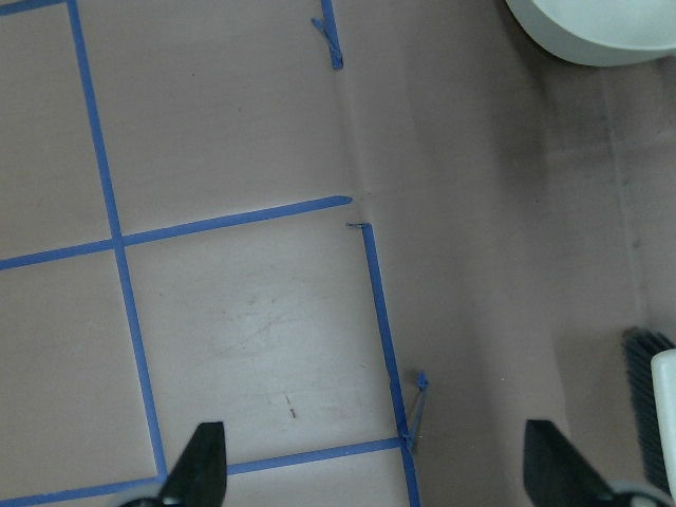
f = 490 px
Determine, in the wrist camera frame, whether the TCP must shift up or down to point straight at the white dustpan seen at (x=611, y=44).

Up

How far to the left or right of where the gripper is pointing is the white dustpan seen at (x=611, y=44), in millimetres?

Right: 191 millimeters

Tell me the along-axis distance from the gripper's tips to the white dustpan seen at (x=611, y=44). In millimetres, please.

236 millimeters

